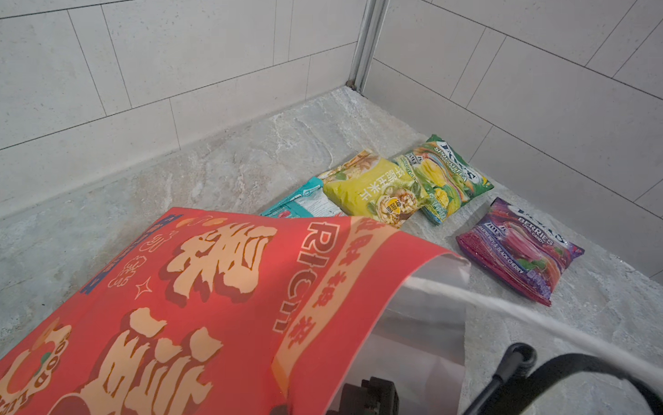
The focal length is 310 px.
Let me check the distance from the surface at <387, 174> to the surface at <0, 328>. (Unit: cm)
Answer:
51.7
At what distance from the camera does the surface at <411, 61> appear in cm?
Answer:
73.9
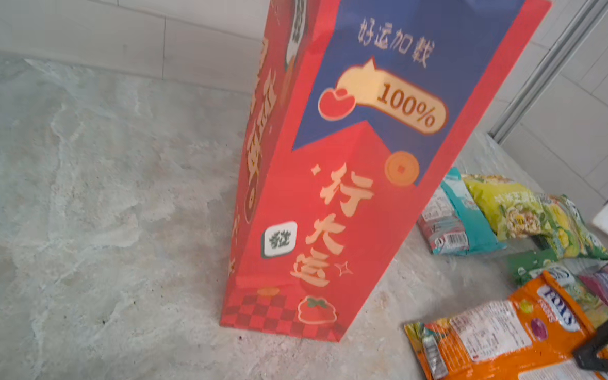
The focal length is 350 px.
Let me check the distance from the surface at <321, 278> to the surface at <123, 351>. (Unit: cm)
Answer:
14.9
At what distance from the camera does the surface at <513, 281> appear in cm?
Answer:
43.2
